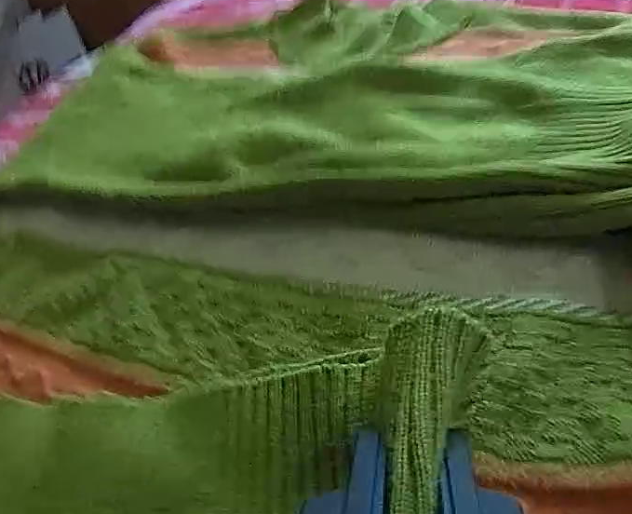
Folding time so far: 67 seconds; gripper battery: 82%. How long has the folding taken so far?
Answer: The folding has taken 67 seconds so far.
How do the spot at column 360, row 306 and the spot at column 385, row 111 compare, which is closer to the camera?
Answer: The spot at column 360, row 306, I think.
which of the spot at column 442, row 142 and the ribbed hem @ column 313, row 422 does the camera see from farther away
Answer: I'd go with the spot at column 442, row 142.
Now find how far the ribbed hem @ column 313, row 422 is from the spot at column 59, row 428. (in cm)
Answer: Somewhere around 7.6 cm.
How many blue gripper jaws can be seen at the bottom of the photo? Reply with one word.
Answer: Two
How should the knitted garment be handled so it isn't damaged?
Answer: Hold it gently by a thick ribbed part and lift it slowly, so the knit doesn't stretch or snag.
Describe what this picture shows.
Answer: A blue gripper holds a ribbed part of a green knitted garment with orange patches, which is spread out over a pink and white patterned cloth.
